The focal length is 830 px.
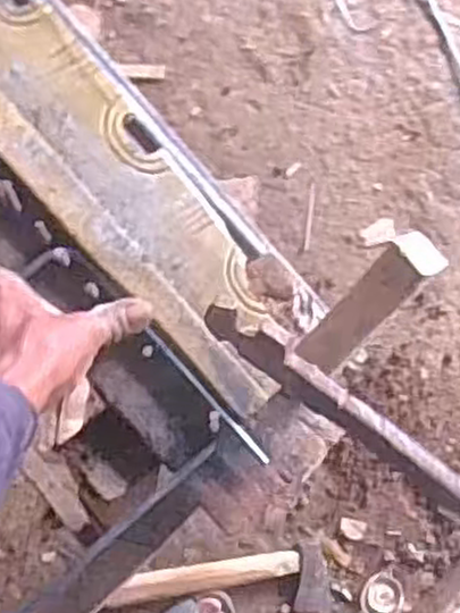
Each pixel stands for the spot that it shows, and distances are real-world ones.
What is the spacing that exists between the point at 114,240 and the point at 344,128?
2.956 feet

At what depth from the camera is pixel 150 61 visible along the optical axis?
1.399m

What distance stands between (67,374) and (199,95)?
3.215ft

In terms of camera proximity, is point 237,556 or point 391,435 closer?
point 391,435

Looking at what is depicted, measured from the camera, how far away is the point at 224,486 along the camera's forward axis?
0.565 meters

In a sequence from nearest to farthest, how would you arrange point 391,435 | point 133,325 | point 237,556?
point 391,435, point 133,325, point 237,556

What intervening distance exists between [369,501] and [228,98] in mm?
700

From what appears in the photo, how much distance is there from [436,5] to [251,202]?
0.465 m

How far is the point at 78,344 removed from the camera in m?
0.500

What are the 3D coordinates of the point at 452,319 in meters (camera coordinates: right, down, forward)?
(0.373, 0.022, 1.374)

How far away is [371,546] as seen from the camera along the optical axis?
1.348m

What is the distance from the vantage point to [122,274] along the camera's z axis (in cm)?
56.3

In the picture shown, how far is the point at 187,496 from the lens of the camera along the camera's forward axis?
0.569 m

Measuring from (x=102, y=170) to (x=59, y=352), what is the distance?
0.484 ft

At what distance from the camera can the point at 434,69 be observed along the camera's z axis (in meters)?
1.404

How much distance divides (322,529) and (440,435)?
0.252 metres

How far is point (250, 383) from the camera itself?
560mm

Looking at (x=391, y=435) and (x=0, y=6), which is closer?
(x=391, y=435)

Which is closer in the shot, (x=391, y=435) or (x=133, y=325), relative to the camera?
(x=391, y=435)

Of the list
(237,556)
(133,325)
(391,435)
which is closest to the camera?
(391,435)

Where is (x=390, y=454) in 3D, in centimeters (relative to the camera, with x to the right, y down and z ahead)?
(26.6, 24.7, 135.7)

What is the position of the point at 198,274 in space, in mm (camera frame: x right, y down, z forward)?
(-21, -21, 568)

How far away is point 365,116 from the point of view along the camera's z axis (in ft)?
4.573
